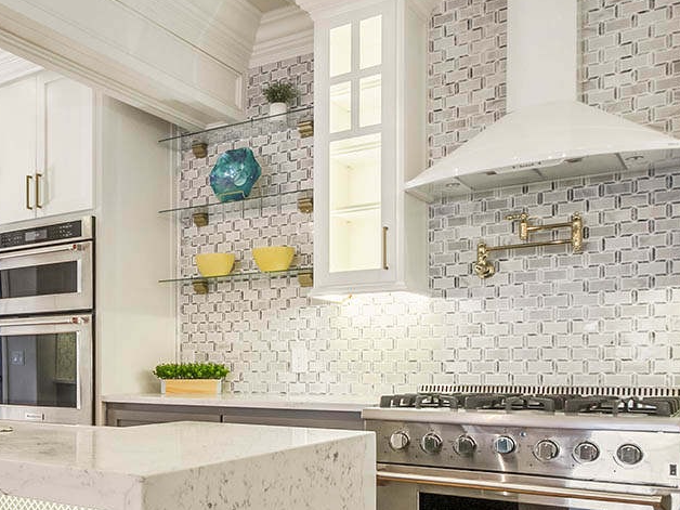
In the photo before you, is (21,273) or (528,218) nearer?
(528,218)

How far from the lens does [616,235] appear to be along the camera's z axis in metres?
2.84

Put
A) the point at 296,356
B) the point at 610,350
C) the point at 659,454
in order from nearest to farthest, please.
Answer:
the point at 659,454 < the point at 610,350 < the point at 296,356

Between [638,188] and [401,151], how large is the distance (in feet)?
3.19

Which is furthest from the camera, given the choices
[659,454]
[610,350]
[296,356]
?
[296,356]

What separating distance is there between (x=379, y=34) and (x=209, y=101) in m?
0.97

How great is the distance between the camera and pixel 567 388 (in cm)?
287

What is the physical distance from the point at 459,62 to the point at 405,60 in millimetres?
299

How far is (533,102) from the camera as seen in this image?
9.23 ft

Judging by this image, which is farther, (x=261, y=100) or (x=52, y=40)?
(x=261, y=100)

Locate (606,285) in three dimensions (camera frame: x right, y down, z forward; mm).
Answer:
(1074, 122, 2842)

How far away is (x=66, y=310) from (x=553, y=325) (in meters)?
2.41

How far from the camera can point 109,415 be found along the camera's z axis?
3578 millimetres

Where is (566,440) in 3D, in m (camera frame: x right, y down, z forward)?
(0.74, 0.61, 2.31)

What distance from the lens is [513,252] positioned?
307cm

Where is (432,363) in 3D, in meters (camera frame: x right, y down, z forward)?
(0.42, 0.49, 3.21)

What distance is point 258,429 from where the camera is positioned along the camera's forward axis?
1644mm

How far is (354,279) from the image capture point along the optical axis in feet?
10.2

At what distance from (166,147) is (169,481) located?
3.27 metres

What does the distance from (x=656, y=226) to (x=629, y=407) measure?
797mm

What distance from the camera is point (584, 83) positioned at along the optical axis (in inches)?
116

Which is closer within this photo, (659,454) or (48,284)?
(659,454)

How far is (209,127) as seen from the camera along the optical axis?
4.00 meters
